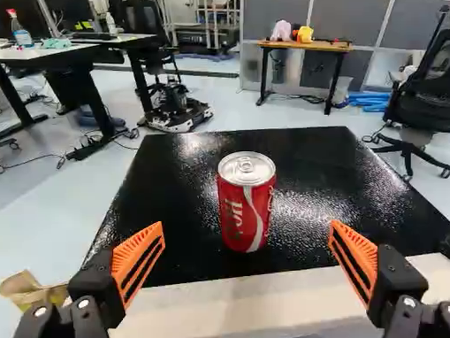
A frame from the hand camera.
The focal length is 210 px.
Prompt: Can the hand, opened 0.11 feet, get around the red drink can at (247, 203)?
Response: no

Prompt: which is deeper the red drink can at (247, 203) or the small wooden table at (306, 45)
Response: small wooden table

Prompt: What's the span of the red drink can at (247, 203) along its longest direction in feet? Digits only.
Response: 0.4

